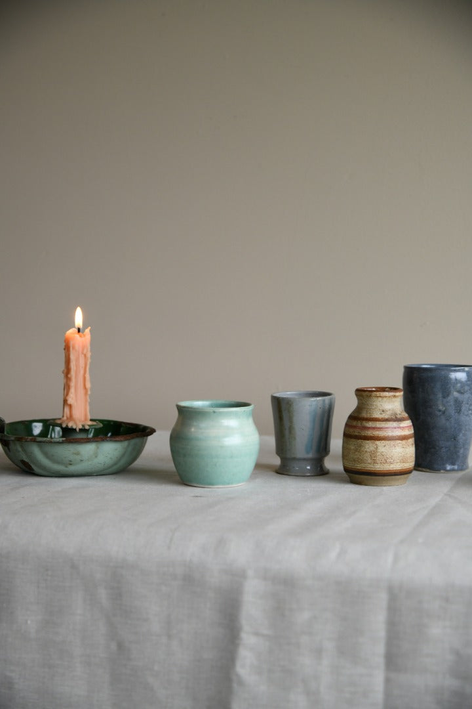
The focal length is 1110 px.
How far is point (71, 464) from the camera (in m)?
1.102
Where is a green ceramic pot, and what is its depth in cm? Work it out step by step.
Position in the image: (214, 443)
Edges: (210, 486), (219, 400)
Span in the image = √((219 - 210)² + (486 - 400)²) = 86 px
Actual span ≈ 8.3 cm
Depth = focal length × actual span / span in the image = 1110 × 8.3 / 86 = 107.1 cm
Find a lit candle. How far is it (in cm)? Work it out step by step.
Position in the image: (77, 377)
Edges: (77, 430), (78, 308)
Span in the image = √((78 - 77)² + (430 - 308)²) = 122 px
Actual span ≈ 12.4 cm
Depth = focal length × actual span / span in the image = 1110 × 12.4 / 122 = 112.8 cm
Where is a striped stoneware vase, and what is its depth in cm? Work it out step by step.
Position in the image: (379, 438)
Edges: (377, 485), (379, 386)
Span in the image = √((379 - 377)² + (485 - 386)²) = 99 px
Actual span ≈ 9.6 cm
Depth = focal length × actual span / span in the image = 1110 × 9.6 / 99 = 107.6 cm
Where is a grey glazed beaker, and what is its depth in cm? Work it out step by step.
Position in the image: (302, 430)
Edges: (301, 474), (303, 391)
Span in the image = √((303 - 301)² + (474 - 391)²) = 83 px
Actual span ≈ 8.5 cm
Depth = focal length × actual span / span in the image = 1110 × 8.5 / 83 = 113.7 cm
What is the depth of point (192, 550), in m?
0.910
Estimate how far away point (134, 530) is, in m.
0.939
